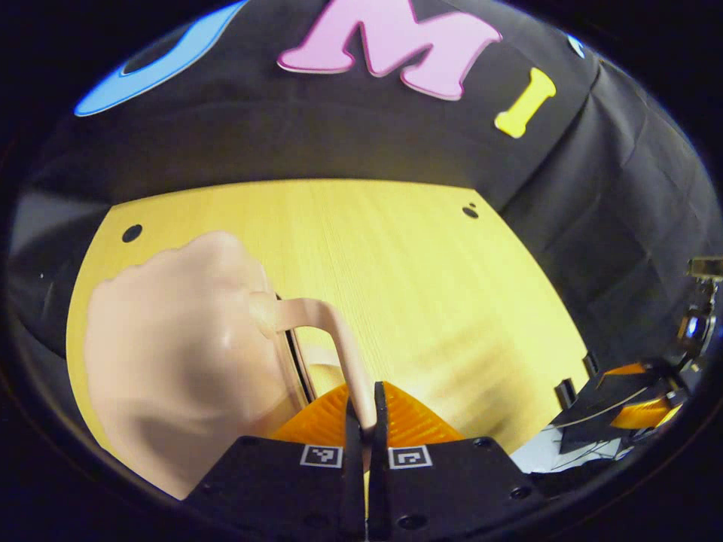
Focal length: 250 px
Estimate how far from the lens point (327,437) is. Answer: I'd say 0.075m.
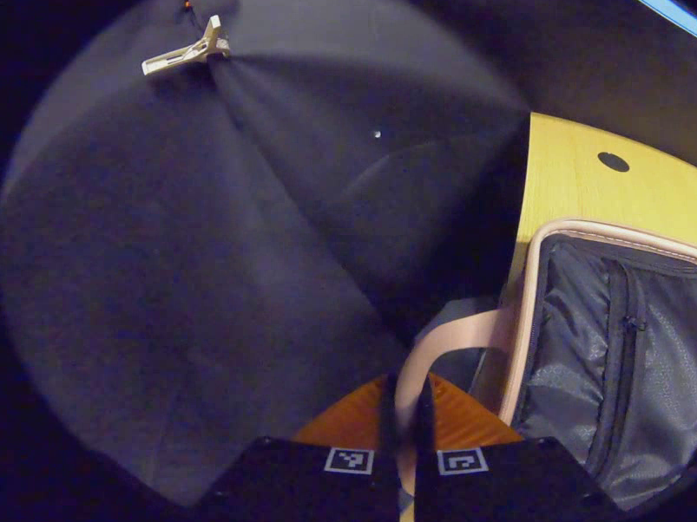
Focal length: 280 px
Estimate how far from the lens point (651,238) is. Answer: I'd say 0.116m.
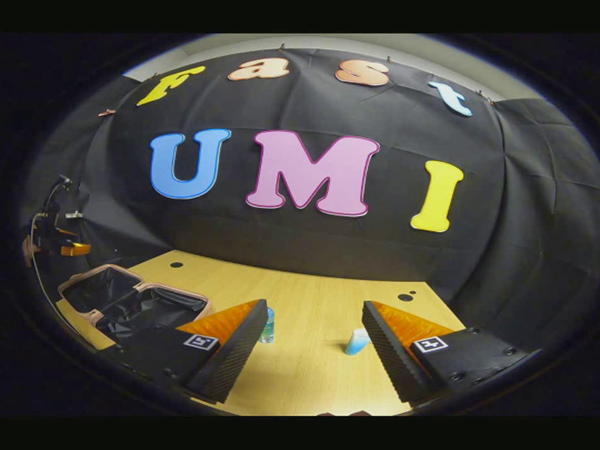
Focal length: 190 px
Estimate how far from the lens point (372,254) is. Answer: I'd say 0.621m.
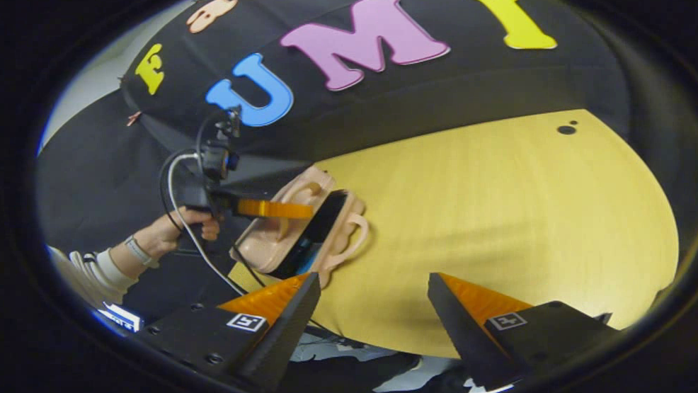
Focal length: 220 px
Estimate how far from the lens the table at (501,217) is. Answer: I'd say 0.312m.
